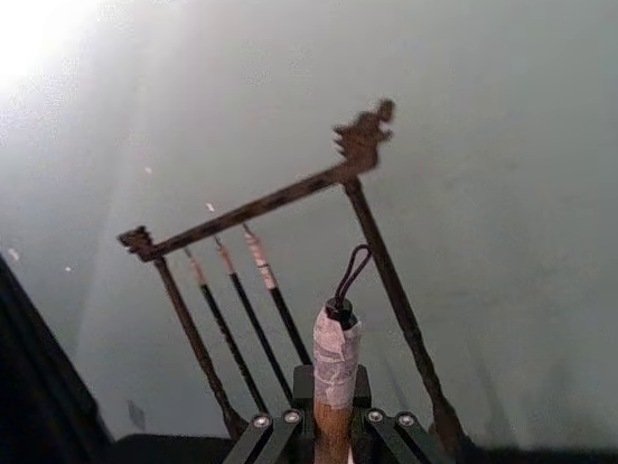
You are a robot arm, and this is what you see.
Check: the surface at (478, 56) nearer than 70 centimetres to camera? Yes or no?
yes

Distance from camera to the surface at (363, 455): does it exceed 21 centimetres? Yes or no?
no

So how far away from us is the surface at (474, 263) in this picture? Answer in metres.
about 0.416 metres

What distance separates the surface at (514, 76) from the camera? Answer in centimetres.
about 34.5 centimetres

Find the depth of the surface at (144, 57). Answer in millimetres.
about 543 millimetres

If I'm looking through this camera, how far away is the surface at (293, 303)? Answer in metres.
about 0.558 metres

